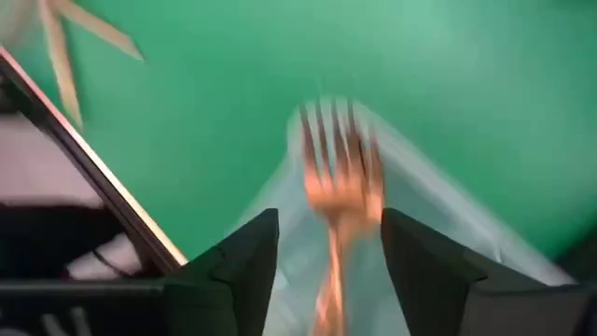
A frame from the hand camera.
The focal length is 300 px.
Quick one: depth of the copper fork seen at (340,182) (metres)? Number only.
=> 0.159
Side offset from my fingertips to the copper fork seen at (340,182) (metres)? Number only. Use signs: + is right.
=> 0.009
